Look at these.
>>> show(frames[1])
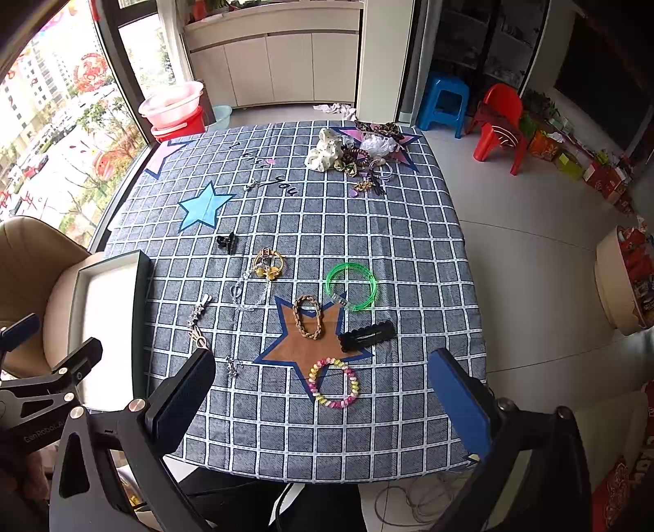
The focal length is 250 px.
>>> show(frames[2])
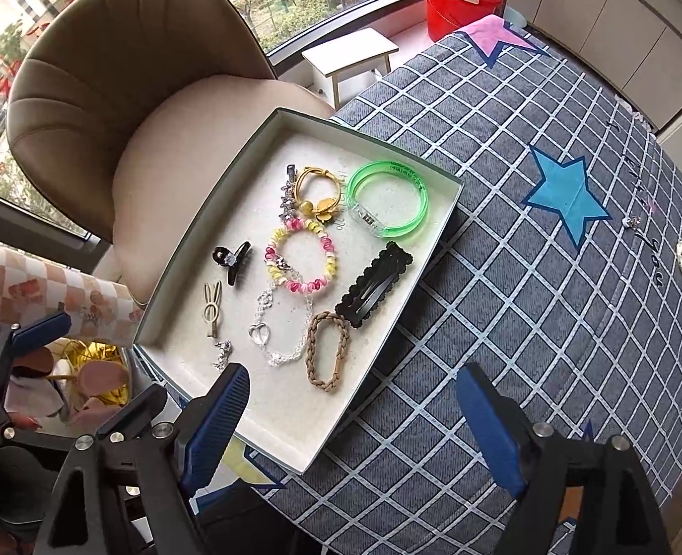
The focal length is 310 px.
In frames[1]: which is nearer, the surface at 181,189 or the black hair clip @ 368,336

black hair clip @ 368,336

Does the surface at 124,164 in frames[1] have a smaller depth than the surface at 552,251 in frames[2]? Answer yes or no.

no

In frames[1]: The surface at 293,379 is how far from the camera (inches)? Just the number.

13.0

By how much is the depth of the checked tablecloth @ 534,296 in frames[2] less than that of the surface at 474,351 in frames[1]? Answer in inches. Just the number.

3.1

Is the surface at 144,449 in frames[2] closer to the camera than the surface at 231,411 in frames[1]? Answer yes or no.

yes

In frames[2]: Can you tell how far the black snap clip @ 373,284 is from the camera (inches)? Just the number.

10.6

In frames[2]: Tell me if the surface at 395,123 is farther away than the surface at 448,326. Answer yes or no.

yes

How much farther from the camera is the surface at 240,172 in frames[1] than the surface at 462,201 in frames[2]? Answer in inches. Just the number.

8.4

